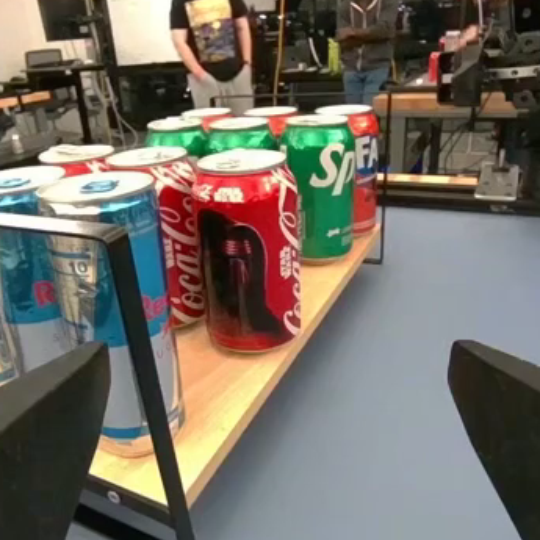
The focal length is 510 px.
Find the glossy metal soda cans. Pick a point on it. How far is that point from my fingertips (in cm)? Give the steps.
Where the fingertips would meet: pixel (280, 363), depth ≈ 11.0 cm
Glossy metal soda cans: pixel (249, 246), depth ≈ 30.1 cm
Ahead = object depth - fingertip depth = 30.1 - 11.0 = 19.1 cm
Right of the fingertips ≈ -0.1 cm
Down from the fingertips ≈ -3.6 cm
Total distance = √(ahead² + right² + down²) = √(19.1² + (-0.1)² + (-3.6)²) = 19.4 cm
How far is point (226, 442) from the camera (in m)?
0.269
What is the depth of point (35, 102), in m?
3.017
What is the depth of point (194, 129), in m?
0.452
